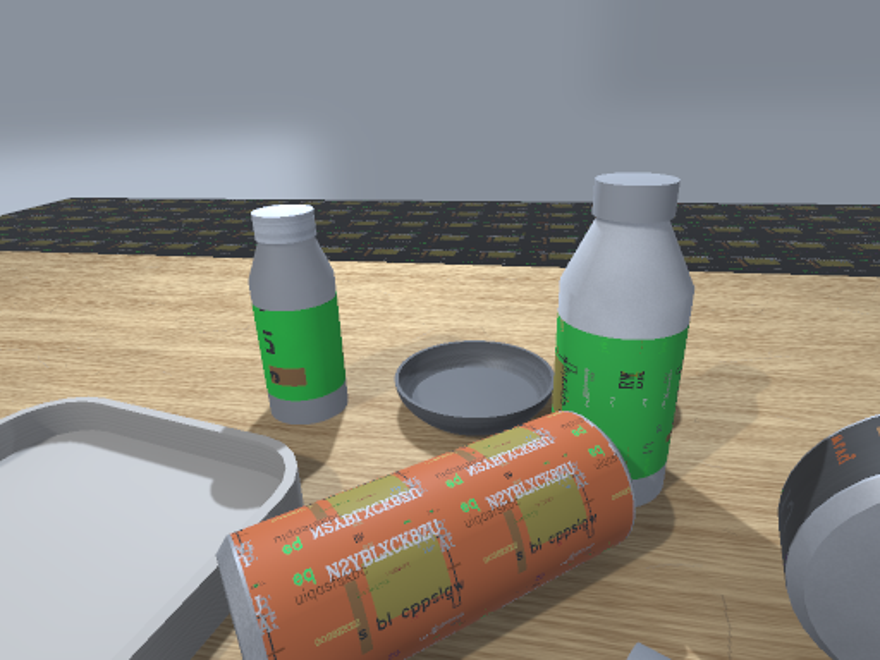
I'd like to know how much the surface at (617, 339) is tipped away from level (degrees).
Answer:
89°
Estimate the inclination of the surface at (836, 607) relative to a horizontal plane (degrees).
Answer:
90°
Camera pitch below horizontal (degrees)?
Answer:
24°
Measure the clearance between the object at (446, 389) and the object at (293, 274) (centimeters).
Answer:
3 centimeters
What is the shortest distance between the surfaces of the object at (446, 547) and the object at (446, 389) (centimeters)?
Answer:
4 centimeters
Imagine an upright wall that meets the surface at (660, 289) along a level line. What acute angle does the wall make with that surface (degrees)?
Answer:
26°
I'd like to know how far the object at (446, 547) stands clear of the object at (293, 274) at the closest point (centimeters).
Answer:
11 centimeters
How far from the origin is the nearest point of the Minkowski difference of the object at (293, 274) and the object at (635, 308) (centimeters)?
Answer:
12 centimeters
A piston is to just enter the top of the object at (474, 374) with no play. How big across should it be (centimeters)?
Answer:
8 centimeters
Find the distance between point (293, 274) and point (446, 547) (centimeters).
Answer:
16 centimeters
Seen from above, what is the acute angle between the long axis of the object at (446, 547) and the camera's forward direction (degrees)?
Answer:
61°
